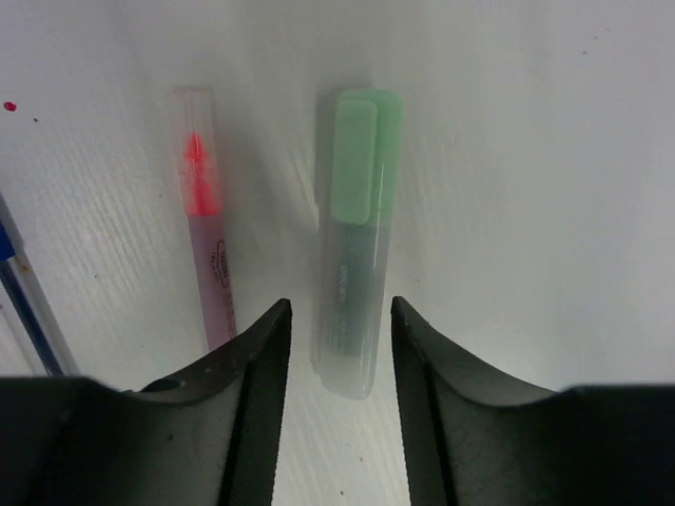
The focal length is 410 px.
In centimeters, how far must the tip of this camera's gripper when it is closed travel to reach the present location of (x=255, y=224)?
4.3

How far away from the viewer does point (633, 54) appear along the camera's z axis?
180 millimetres

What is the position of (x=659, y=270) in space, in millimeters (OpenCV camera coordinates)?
(176, 9, 227)

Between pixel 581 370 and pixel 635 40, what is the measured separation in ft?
0.55

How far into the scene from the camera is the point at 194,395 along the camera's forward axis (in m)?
0.07

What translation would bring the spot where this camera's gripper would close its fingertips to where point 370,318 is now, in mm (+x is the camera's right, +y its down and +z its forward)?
(13, 9, 29)

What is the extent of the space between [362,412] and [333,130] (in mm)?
127

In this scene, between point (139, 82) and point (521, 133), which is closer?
point (139, 82)

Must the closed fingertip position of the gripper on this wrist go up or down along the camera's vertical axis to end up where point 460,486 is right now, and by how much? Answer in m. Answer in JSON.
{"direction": "down", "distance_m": 0.019}

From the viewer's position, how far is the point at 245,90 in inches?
5.40

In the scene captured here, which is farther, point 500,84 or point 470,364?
point 500,84

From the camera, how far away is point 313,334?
0.17 m

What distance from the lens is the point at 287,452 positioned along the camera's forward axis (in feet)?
0.61

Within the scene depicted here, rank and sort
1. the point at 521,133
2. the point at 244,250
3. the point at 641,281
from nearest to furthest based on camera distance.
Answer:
the point at 244,250
the point at 521,133
the point at 641,281

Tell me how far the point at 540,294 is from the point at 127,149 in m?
0.19

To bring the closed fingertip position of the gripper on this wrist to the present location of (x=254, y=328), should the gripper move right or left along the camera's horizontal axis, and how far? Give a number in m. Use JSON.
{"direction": "left", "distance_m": 0.022}

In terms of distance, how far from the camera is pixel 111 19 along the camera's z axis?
12.1 centimetres

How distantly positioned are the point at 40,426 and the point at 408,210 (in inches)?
5.84

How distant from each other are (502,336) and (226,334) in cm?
13.3

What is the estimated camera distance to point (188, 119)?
0.441 feet

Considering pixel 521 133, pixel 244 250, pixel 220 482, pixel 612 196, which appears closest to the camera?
pixel 220 482

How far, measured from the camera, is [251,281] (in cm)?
15.7

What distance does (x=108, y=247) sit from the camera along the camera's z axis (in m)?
0.14

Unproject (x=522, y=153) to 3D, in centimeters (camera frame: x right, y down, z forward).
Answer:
(7.7, -4.4, 17.7)

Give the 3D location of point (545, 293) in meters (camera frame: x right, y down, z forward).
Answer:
(0.101, 0.020, 0.205)

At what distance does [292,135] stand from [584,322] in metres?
0.18

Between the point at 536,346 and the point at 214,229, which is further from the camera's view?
the point at 536,346
